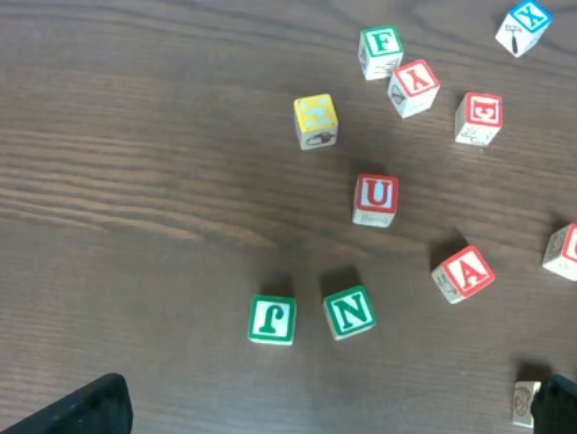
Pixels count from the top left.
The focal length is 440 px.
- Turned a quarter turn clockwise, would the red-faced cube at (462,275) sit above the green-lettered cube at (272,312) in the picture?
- No.
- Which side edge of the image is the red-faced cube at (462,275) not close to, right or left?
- Left.
